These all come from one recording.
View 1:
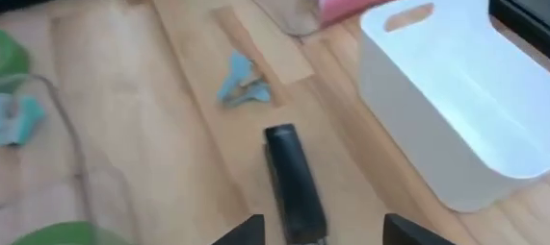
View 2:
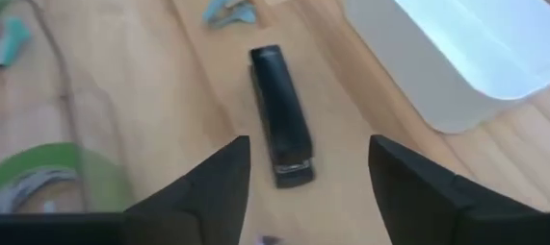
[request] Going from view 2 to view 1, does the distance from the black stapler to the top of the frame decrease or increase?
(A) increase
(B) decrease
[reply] (A) increase
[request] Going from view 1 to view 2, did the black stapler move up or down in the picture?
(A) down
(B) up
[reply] (B) up
